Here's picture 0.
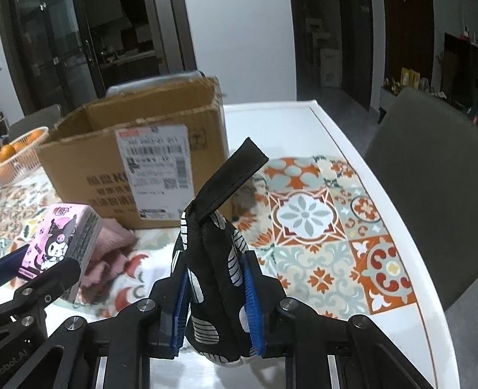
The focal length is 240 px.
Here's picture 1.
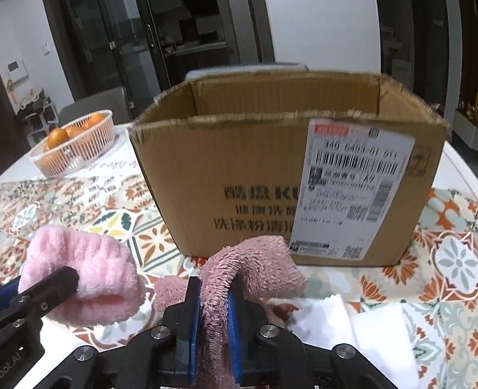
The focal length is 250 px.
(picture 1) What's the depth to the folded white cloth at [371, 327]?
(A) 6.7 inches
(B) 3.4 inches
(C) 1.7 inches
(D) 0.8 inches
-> A
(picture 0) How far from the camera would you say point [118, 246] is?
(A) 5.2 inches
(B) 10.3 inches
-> B
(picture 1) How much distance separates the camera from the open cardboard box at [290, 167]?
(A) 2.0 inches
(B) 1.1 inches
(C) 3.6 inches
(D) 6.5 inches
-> D
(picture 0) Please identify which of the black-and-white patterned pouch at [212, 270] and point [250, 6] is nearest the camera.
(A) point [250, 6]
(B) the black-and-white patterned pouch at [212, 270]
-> B
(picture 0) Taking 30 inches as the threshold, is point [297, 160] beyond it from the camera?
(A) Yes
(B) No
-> B
